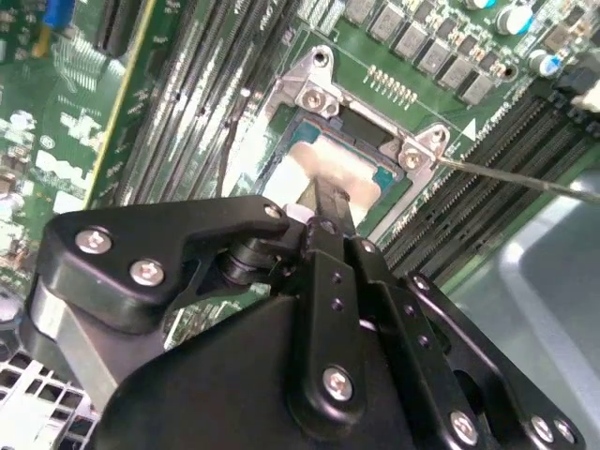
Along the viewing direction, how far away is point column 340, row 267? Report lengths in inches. 3.8 inches
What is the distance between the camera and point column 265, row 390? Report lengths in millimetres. 63 millimetres
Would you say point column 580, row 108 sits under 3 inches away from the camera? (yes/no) no
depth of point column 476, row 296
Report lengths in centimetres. 18.1 centimetres
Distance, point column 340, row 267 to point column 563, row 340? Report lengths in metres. 0.102 metres
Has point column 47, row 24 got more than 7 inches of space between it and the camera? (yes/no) no
